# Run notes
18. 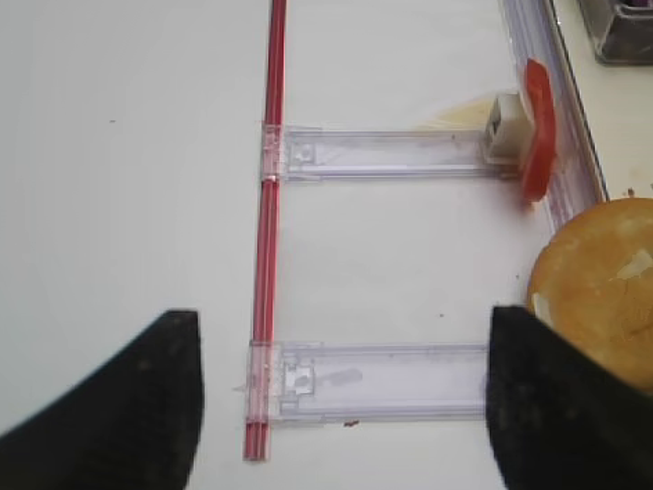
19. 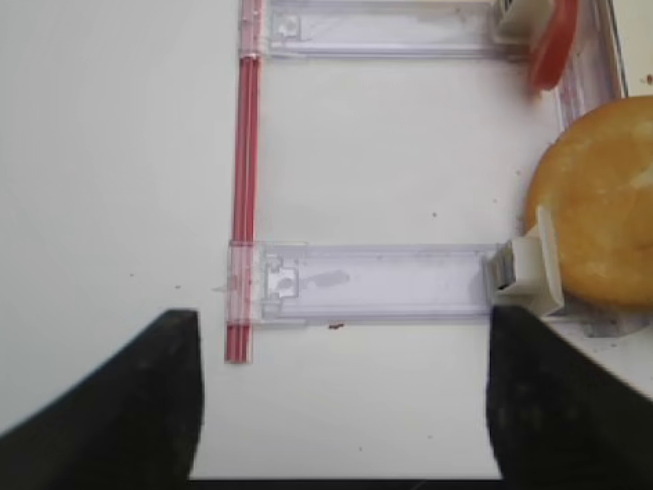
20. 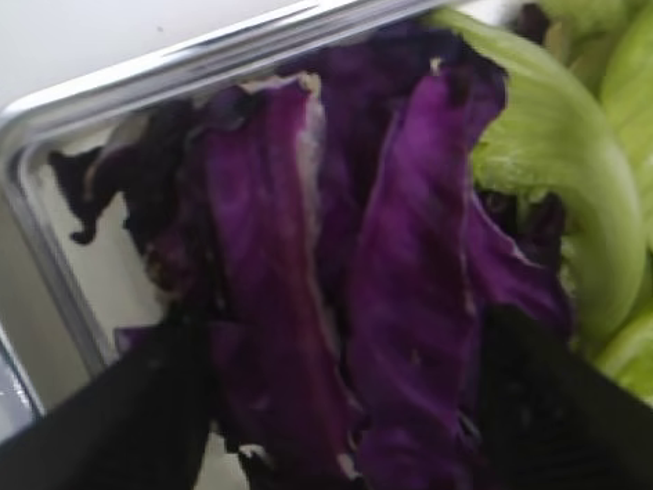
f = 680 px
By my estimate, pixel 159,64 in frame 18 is 0.445 metres from the camera.
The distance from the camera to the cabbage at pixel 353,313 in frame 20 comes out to 0.148 metres.
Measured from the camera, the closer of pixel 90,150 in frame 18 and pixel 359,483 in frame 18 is pixel 359,483 in frame 18.
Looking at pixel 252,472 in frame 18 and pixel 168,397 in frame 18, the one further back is pixel 252,472 in frame 18.
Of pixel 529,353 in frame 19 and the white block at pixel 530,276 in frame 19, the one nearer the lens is pixel 529,353 in frame 19.
